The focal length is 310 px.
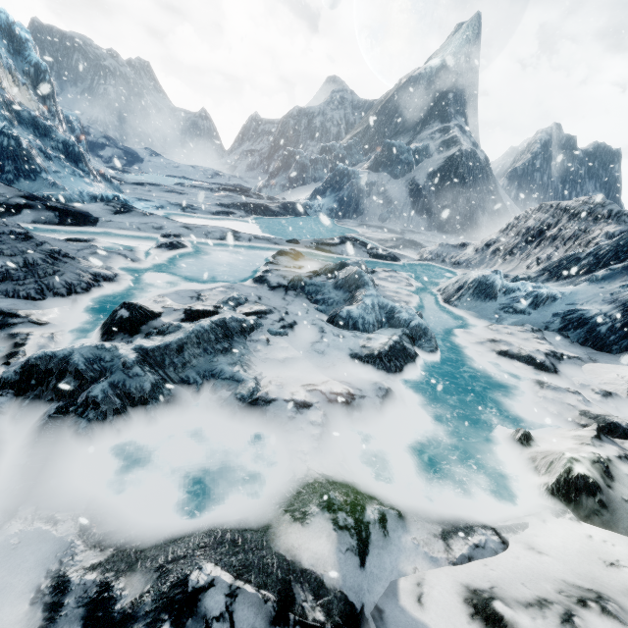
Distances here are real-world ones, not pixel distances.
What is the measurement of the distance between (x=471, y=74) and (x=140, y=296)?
6991 cm

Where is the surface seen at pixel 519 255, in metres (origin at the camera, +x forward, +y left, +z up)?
(17.75, -11.62, 3.30)

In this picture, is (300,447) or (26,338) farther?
(26,338)

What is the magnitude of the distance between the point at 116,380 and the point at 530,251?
66.4 ft

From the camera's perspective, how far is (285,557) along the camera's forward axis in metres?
2.85

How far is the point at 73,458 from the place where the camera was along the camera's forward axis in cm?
375

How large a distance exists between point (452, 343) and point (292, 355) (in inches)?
199

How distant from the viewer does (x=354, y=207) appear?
1485 inches

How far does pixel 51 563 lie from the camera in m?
2.67

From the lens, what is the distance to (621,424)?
5.68m

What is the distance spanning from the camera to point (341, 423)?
16.4ft

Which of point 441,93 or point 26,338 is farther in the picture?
point 441,93

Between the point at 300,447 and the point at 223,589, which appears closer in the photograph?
the point at 223,589

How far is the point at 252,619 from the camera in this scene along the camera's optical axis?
2258 millimetres

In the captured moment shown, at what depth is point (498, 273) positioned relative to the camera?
11.6 m

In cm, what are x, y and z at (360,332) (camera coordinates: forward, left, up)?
(795, -118, -46)

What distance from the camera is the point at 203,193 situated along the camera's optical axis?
33.4m

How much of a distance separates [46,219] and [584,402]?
60.2ft

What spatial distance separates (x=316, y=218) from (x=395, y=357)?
30538 mm

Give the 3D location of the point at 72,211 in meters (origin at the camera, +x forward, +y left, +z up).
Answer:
(13.48, 10.38, 4.40)

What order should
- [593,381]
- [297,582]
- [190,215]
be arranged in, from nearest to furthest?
[297,582]
[593,381]
[190,215]

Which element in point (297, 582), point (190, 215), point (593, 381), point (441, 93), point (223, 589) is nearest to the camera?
point (223, 589)

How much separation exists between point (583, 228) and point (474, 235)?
2215 cm
